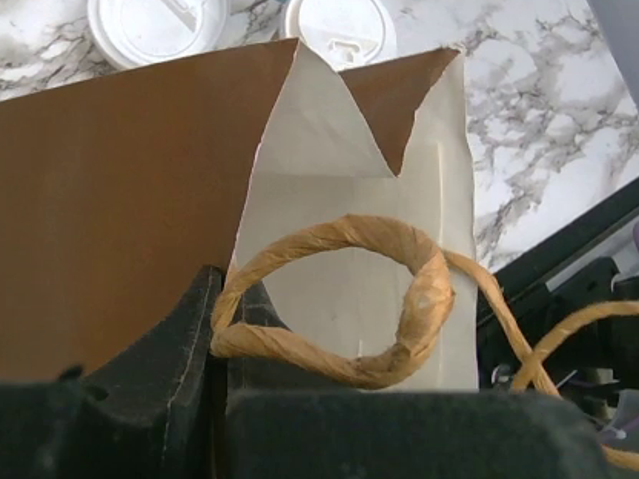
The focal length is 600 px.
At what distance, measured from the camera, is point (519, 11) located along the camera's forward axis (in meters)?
0.642

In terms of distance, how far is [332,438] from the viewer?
0.107 feet

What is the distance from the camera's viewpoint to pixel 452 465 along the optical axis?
0.032 metres

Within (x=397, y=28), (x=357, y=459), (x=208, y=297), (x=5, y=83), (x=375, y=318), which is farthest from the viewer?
(x=397, y=28)

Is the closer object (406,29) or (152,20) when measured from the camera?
(152,20)

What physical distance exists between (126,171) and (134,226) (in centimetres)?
2.0

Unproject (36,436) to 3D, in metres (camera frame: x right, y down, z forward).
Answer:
(-0.015, 0.011, 0.031)

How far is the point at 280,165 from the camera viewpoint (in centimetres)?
15.6

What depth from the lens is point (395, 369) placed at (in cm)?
7.8

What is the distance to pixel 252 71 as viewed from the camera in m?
0.157

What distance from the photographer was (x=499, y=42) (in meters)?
0.622

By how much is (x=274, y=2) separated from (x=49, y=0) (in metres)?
0.185

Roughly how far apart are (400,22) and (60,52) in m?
0.311

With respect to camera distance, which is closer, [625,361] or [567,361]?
[625,361]

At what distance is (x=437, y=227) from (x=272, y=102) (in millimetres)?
64

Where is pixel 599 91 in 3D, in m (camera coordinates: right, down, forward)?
(0.306, -0.164, 0.683)

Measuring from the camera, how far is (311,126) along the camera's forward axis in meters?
0.157

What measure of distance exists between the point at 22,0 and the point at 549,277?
524mm

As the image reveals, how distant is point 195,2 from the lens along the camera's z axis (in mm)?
419

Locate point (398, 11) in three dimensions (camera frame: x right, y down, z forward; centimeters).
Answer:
(7.4, -21.5, 56.5)

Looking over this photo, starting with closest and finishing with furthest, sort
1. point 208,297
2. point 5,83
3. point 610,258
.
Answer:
point 208,297 → point 5,83 → point 610,258
